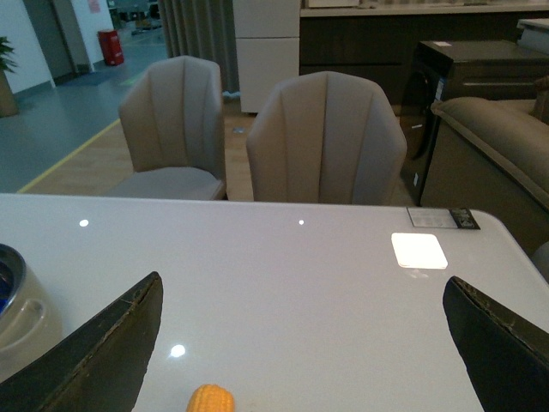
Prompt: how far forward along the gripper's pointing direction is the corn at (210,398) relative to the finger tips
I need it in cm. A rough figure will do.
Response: 13 centimeters.

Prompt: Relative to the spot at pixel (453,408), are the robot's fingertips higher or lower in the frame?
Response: Higher.

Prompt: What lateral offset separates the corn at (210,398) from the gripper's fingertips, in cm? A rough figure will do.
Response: 8 centimeters to the left.

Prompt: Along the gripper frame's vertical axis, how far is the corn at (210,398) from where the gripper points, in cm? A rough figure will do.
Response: 28 centimeters down.

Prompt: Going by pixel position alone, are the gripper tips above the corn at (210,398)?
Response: Yes.

